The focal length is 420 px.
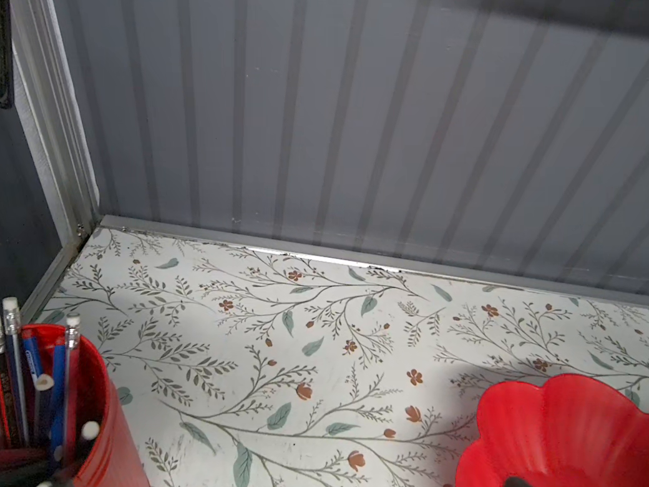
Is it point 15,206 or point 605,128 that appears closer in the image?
point 15,206

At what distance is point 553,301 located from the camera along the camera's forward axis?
0.554 m

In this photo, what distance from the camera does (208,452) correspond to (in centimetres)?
34.3

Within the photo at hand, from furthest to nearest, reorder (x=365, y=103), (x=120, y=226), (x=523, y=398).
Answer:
(x=120, y=226) > (x=365, y=103) > (x=523, y=398)

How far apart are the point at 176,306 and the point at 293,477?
0.208 m

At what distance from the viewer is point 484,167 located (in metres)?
0.510

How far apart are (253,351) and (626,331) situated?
0.447 m

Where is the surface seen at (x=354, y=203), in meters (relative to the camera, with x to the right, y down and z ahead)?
(0.036, -0.047, 0.546)

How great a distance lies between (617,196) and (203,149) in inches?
19.43

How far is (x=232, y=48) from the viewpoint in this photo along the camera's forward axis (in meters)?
0.433

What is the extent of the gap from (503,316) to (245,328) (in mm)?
305

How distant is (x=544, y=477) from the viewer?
0.380m

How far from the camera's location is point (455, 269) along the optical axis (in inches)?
22.81

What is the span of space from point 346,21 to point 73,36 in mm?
284

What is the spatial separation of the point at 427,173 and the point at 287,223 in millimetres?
186

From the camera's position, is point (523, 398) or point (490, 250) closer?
point (523, 398)

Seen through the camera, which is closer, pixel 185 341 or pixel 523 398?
pixel 523 398

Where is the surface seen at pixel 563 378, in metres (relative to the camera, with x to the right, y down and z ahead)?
(0.216, 0.116, 0.402)

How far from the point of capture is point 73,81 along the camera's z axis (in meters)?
0.456

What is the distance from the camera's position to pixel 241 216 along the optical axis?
0.563 meters

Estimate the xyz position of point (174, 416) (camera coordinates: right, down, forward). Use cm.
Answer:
(-13.6, 14.5, 36.1)

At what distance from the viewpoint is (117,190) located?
54.3 centimetres

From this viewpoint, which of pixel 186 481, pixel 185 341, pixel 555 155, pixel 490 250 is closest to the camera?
pixel 186 481
